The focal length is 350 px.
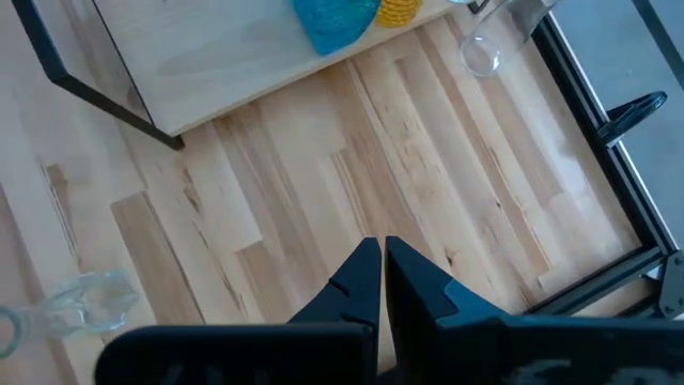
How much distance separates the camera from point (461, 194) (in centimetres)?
40.8

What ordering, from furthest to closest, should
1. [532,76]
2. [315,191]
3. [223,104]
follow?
[532,76] > [315,191] > [223,104]

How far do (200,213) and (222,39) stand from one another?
0.18 meters

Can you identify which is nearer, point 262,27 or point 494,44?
point 262,27

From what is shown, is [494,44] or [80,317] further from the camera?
[494,44]

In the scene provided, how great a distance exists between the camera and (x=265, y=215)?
38.2cm

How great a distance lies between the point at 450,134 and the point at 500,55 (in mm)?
116

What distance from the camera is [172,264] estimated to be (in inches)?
14.37

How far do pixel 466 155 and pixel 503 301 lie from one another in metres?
0.17

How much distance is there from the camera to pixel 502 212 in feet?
1.35

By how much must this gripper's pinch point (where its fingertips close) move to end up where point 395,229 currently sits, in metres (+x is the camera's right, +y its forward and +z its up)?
(0.042, 0.286, -0.023)

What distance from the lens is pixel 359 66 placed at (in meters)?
0.41

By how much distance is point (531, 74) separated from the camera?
0.44 metres

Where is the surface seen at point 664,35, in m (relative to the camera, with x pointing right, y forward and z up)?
(1.343, 1.469, 0.671)

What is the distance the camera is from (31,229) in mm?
355

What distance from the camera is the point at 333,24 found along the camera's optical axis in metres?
0.29

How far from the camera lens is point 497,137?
1.383ft

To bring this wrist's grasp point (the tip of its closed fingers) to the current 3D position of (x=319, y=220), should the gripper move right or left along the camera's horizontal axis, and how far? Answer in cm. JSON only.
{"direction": "left", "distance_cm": 4.5}

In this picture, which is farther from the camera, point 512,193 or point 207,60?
point 512,193

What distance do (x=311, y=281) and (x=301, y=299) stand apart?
2.2 centimetres

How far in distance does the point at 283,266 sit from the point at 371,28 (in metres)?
0.27

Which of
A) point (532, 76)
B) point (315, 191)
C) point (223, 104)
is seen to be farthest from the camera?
point (532, 76)

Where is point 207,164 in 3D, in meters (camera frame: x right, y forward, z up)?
(-0.157, 0.382, 0.032)

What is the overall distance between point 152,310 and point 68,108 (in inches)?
9.36

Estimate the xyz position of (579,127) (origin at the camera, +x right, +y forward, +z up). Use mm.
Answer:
(290, 433, 82)

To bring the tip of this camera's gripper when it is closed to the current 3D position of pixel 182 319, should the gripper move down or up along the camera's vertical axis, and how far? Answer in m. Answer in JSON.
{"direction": "down", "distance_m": 0.113}

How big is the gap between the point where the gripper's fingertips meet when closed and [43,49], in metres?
0.24
